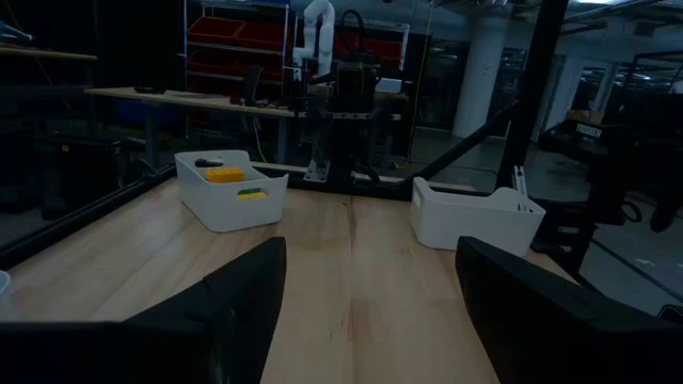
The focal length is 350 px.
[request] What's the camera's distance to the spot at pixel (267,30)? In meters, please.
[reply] Approx. 3.377 m.
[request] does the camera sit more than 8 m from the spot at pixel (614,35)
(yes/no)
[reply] No.
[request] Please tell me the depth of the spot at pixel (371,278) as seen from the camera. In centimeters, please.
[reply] Approx. 44.8 cm.
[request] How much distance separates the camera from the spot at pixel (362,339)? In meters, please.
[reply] Approx. 0.343 m.
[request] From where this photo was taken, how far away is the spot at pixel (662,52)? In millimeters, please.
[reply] Approx. 3780 mm.
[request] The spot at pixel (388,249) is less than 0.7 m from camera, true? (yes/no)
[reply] Yes.
